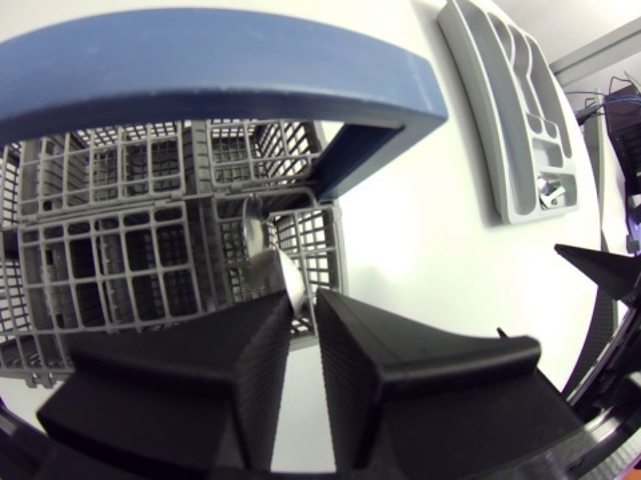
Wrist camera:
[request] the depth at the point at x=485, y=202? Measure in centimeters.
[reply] 34.8 centimeters
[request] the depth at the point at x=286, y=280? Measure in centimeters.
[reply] 10.6 centimeters
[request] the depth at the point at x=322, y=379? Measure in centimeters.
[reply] 25.6 centimeters
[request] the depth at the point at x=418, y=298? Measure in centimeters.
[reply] 29.8 centimeters
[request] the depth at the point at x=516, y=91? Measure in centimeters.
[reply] 33.6 centimeters
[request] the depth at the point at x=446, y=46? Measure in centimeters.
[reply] 36.1 centimeters
